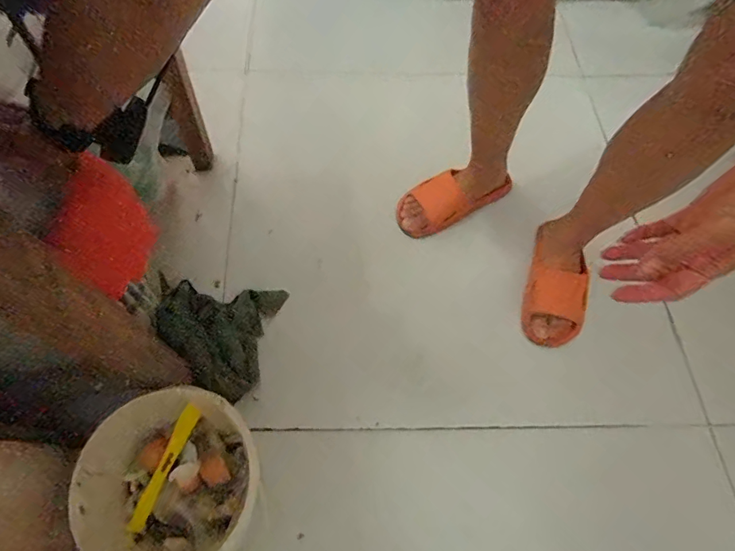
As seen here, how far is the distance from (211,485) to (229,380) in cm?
16.6

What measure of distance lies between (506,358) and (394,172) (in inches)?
17.58

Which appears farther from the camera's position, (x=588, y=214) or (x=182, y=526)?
(x=588, y=214)

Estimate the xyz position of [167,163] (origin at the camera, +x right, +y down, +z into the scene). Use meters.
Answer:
(-0.386, -0.216, 0.801)

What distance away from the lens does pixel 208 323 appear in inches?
26.74

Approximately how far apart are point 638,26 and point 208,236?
125.6 centimetres

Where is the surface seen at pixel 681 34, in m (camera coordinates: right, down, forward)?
(0.813, -0.629, 1.181)

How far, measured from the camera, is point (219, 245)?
0.80 m

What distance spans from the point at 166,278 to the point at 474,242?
62.8cm

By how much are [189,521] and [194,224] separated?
0.51 meters

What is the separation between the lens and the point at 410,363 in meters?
0.82

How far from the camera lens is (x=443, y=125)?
3.130ft

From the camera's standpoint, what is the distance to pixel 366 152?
95.1cm

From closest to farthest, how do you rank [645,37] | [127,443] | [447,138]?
[127,443], [447,138], [645,37]

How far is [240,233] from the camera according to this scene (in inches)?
32.67

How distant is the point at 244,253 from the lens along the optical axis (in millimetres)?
813

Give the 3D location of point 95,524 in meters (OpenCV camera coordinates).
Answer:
(-0.302, 0.275, 0.455)

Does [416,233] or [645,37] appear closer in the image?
[416,233]

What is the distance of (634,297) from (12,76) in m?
0.85

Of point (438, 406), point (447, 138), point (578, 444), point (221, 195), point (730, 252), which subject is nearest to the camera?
point (730, 252)

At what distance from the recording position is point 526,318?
766 mm

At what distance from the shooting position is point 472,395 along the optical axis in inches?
30.73

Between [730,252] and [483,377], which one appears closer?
[730,252]
